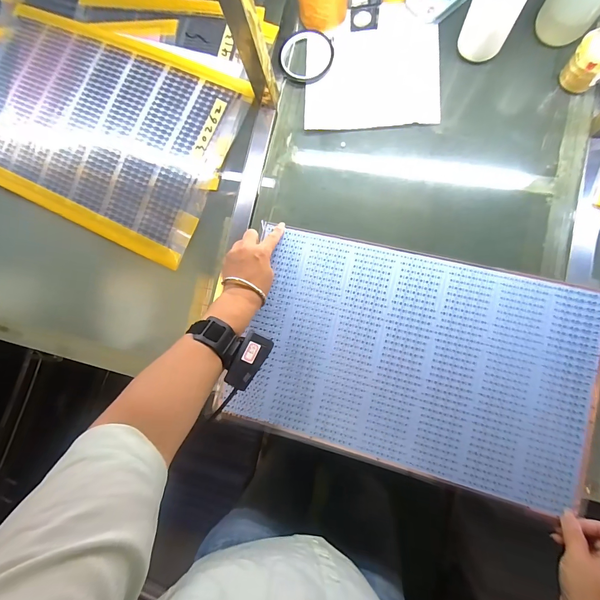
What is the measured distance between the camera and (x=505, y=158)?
0.47m

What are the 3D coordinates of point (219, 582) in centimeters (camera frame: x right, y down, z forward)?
(-5.8, 20.2, 22.2)

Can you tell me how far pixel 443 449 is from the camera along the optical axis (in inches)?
17.24

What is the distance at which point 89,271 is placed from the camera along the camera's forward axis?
573mm

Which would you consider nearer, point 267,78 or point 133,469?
point 133,469

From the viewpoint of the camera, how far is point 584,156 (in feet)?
1.46

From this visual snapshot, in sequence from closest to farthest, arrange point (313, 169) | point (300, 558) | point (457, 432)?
1. point (300, 558)
2. point (457, 432)
3. point (313, 169)

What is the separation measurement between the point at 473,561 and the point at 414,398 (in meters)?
0.69

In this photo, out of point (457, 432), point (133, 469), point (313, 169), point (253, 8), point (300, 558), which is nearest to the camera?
point (133, 469)

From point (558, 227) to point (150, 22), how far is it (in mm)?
766

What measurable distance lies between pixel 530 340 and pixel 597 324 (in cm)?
8.5

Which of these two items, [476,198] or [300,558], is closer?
[300,558]

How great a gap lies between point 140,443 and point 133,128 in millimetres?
520

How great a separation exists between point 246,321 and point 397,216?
0.906 ft

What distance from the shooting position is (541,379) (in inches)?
16.91

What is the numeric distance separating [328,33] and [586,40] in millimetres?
360

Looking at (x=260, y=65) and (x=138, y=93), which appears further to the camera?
(x=138, y=93)

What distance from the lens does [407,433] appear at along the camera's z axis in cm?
44.6

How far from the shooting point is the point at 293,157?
0.52 meters

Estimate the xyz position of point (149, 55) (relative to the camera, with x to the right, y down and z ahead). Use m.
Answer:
(-0.266, -0.432, 0.547)

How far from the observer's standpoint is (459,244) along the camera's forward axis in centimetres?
46.3

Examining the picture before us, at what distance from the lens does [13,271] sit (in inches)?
23.06

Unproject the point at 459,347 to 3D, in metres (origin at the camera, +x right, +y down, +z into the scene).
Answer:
(0.229, 0.068, 0.446)
